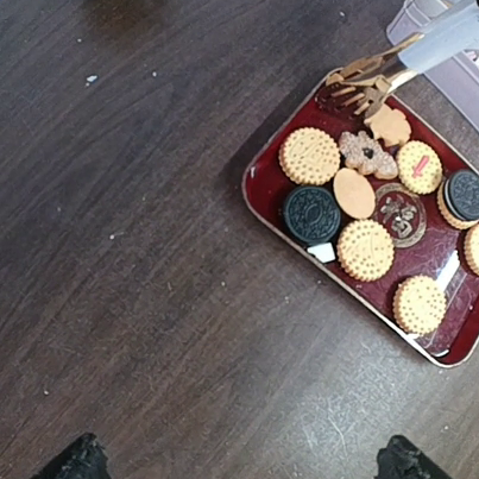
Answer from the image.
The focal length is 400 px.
Along the camera's axes (x right, y down, z forward), how many inches is the flower-shaped cookie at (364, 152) from the gripper's fingertips in x, in y, and in z? Make each value positive if it lies on that axis's positive side of the fingertips.
4.0, -5.3, 8.6

